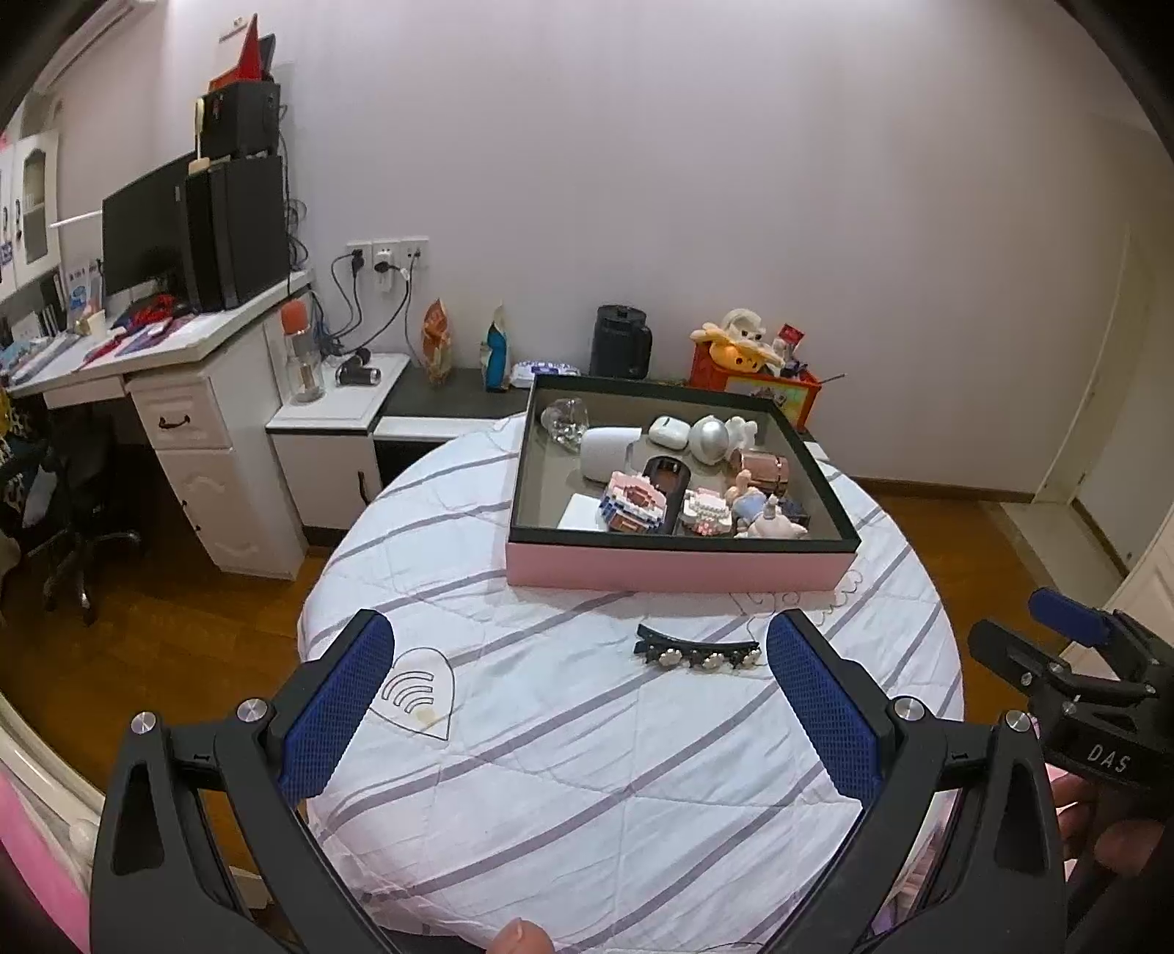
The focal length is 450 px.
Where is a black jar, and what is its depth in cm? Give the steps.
Location: (619, 342)
Endpoints: (593, 338), (652, 345)
Size in pixels = √((652 - 593)² + (345 - 338)²) = 59 px
Physical size ≈ 15.4 cm
Distance = focal length · physical size / size in pixels = 450 · 15.4 / 59 = 117.5 cm
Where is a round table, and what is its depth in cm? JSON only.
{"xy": [587, 734], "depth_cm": 24.2}
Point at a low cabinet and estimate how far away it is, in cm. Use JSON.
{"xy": [345, 419], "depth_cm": 96.5}
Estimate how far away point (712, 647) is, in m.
0.287
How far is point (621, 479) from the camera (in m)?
0.360
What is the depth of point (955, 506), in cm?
169.5
